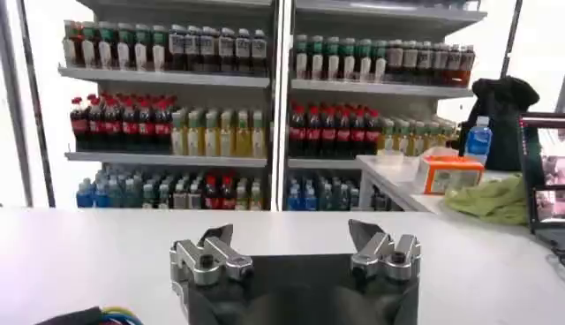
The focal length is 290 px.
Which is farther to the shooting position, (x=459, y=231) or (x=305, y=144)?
(x=305, y=144)

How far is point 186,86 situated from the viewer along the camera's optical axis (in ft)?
5.133

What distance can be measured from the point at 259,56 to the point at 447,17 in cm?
87.2

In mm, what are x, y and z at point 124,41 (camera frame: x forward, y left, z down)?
(1233, 686, -535)

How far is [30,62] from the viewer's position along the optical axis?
1.103 metres

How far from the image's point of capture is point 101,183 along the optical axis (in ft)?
4.474

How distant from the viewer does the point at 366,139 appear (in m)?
1.382

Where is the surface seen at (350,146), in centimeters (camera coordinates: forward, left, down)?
(139.8, -30.6, -10.3)

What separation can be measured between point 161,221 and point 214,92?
46.28 inches

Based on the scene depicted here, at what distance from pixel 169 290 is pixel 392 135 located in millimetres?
1250

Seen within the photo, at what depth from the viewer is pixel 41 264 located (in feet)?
1.329

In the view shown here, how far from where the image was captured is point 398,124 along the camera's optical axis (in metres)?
1.384

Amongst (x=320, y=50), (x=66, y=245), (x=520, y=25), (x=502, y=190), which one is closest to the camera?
(x=66, y=245)

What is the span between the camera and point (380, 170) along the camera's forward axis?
3.335ft

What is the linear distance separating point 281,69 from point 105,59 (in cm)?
76.0

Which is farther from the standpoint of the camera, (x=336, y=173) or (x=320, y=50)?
(x=336, y=173)

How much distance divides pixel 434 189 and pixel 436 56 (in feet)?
2.723

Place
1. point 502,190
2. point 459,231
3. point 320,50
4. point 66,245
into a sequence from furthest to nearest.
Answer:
1. point 320,50
2. point 502,190
3. point 459,231
4. point 66,245

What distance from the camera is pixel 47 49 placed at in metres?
1.764

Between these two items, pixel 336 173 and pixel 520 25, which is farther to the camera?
pixel 520 25

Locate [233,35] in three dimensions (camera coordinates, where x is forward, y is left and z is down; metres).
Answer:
(1.266, 0.228, -0.573)

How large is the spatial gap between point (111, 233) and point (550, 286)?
688mm

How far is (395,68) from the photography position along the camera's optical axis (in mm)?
1345
